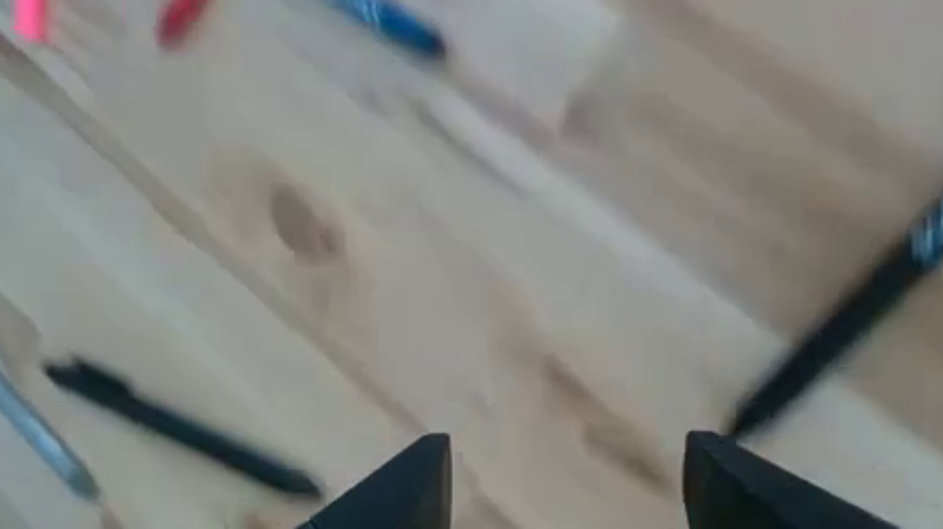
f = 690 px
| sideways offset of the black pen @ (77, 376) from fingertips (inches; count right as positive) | -7.4 |
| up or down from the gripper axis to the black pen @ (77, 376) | down |
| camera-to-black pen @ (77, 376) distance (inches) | 11.0 |
